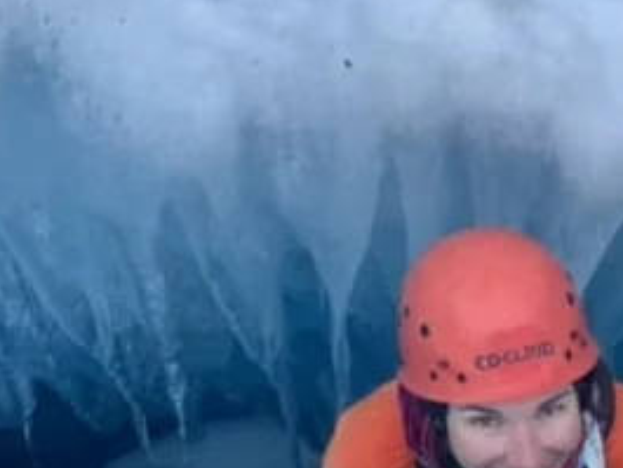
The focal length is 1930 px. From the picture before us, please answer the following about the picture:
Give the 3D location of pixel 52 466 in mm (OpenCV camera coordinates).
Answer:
(-404, 364, 3022)

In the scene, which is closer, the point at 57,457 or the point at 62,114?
the point at 62,114

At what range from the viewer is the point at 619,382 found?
2546 millimetres

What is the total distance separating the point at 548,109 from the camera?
2.31m

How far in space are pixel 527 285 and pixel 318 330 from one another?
642 mm

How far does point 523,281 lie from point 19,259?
74 cm

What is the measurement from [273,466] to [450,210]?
0.67 m

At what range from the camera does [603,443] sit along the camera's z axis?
2.27 metres

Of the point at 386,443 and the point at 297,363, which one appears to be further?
the point at 297,363

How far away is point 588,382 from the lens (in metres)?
2.20

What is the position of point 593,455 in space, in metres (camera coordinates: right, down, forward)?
(0.33, 0.26, 2.25)

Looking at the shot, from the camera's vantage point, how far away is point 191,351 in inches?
106

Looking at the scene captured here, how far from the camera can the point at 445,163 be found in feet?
7.95

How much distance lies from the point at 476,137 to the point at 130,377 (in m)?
0.65

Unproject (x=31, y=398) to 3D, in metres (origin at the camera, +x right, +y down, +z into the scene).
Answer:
(-0.40, 0.24, 2.79)

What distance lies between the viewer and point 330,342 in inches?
108

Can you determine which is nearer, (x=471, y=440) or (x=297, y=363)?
(x=471, y=440)

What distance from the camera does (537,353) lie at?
2108mm

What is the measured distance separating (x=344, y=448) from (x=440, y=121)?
416mm

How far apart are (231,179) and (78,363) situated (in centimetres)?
45

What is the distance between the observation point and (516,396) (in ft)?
6.88
